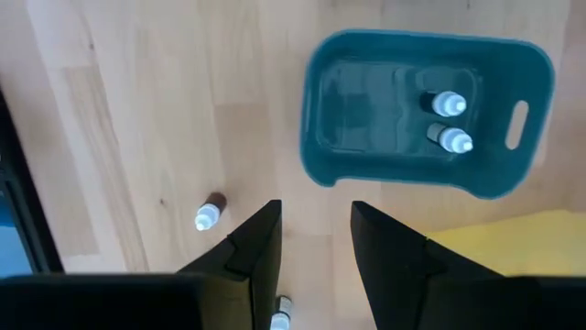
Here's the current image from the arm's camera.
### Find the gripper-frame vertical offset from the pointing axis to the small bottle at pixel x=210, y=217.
down: 0.072 m

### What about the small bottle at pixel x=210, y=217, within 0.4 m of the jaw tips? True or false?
true

